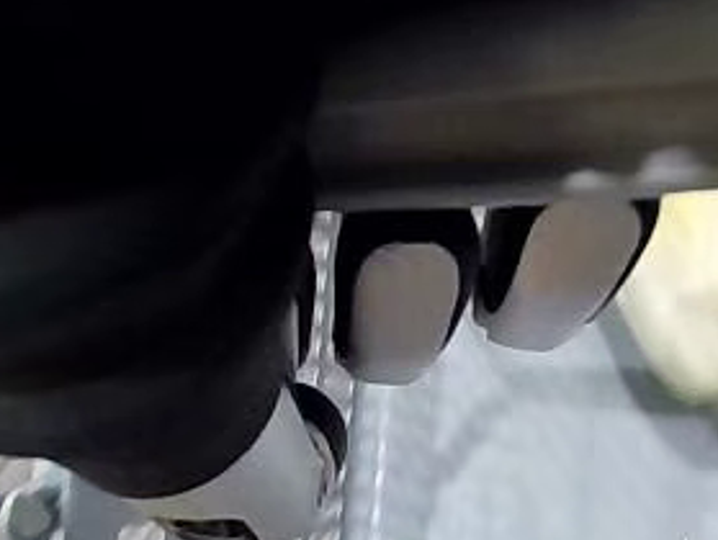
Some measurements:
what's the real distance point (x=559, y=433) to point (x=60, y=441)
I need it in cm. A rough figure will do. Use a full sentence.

The direct distance between point (x=559, y=433) and point (x=60, y=441) works out to 28 centimetres.

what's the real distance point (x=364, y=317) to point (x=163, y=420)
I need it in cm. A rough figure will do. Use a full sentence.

The direct distance between point (x=364, y=317) and point (x=163, y=420) works out to 3 centimetres.

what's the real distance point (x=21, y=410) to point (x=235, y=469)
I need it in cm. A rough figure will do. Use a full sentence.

The direct distance between point (x=21, y=410) and point (x=235, y=469) works out to 3 centimetres.

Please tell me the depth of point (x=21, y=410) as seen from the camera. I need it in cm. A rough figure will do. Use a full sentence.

The distance between the camera and point (x=21, y=410) comes out to 6 centimetres.

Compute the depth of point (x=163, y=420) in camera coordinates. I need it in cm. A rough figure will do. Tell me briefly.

Point (x=163, y=420) sits 7 centimetres from the camera.

